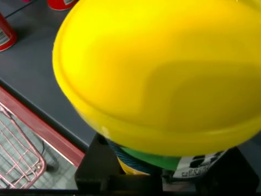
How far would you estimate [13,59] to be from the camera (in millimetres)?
337

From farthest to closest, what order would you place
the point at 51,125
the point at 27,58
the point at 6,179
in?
the point at 6,179, the point at 27,58, the point at 51,125

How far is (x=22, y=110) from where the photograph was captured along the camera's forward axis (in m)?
0.291

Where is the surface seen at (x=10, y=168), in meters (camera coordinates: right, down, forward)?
(-0.743, 0.436, 1.167)

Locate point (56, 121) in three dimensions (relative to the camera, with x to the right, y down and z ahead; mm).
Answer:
(-106, 35, 269)

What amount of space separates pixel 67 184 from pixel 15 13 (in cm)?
98.4

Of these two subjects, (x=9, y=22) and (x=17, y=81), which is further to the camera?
(x=9, y=22)

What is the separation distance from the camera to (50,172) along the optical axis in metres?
1.124

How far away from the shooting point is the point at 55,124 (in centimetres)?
27.0

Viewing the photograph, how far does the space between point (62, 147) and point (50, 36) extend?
228mm

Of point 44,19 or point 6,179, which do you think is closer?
point 44,19

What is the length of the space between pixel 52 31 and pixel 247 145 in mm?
401

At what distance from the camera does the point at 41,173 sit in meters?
1.067

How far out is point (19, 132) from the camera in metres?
1.231

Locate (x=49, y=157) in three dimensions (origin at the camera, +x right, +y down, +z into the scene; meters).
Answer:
(-0.503, 0.376, 1.162)

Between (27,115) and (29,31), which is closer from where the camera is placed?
(27,115)

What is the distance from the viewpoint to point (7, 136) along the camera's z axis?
1.240 meters

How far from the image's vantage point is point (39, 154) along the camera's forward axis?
1109 mm

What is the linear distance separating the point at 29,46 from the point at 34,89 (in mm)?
106

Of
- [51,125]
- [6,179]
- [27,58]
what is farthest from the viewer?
[6,179]

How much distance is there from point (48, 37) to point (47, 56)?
0.168 ft

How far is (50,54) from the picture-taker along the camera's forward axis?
34.2cm

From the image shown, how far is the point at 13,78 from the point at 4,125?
3.787 feet
